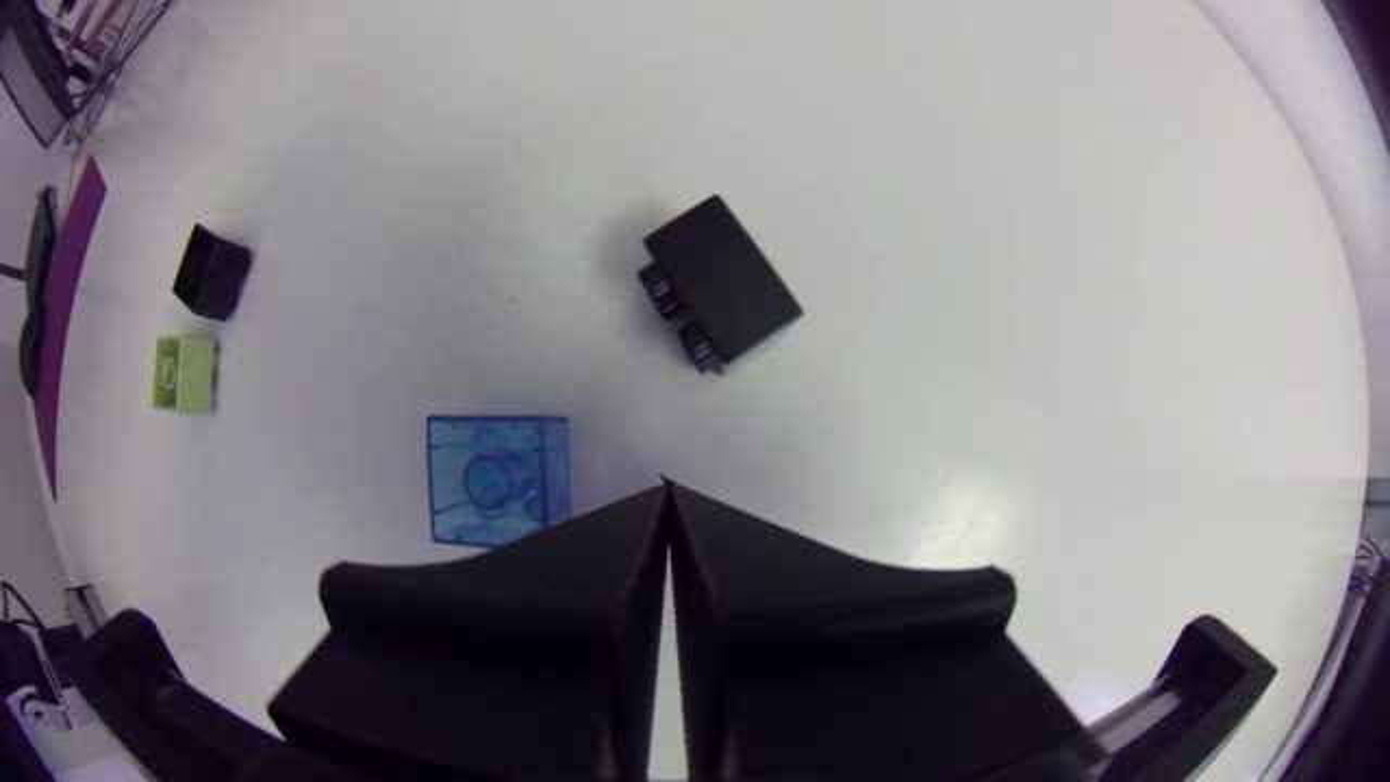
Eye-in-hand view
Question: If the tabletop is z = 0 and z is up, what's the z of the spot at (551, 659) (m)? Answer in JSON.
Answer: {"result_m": 0.078}

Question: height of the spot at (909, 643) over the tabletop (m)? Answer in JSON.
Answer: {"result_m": 0.075}

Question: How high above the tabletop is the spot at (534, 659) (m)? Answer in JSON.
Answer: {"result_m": 0.078}

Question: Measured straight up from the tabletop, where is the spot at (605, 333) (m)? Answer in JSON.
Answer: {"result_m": 0.000}

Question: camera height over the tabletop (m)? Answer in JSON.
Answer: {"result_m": 0.125}

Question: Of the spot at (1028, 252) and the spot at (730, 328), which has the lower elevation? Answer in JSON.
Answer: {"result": "spot at (1028, 252)"}

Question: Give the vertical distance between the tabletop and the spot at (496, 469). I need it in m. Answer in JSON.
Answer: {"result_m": 0.018}

